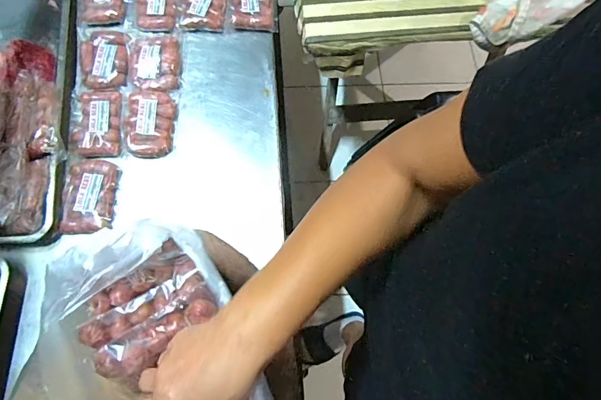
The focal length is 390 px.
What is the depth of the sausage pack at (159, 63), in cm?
78.3
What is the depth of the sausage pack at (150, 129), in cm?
74.8
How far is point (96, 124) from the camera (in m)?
0.732
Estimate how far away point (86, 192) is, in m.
0.681
